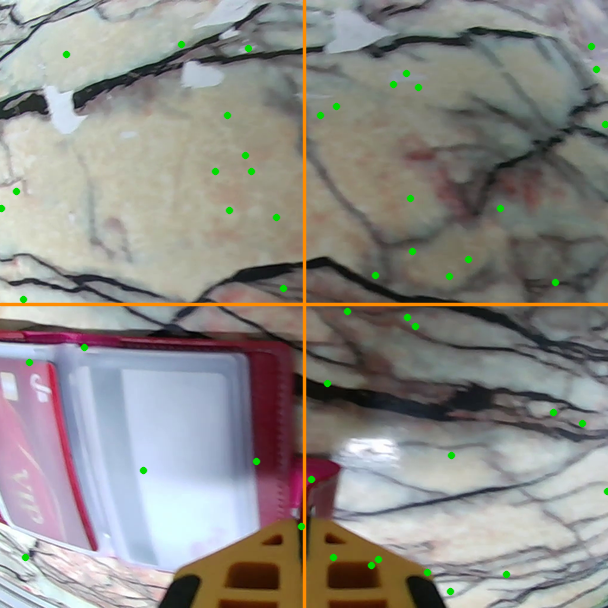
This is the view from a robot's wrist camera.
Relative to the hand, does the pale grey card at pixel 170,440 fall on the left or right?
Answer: left
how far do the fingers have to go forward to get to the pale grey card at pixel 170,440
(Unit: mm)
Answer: 28 mm
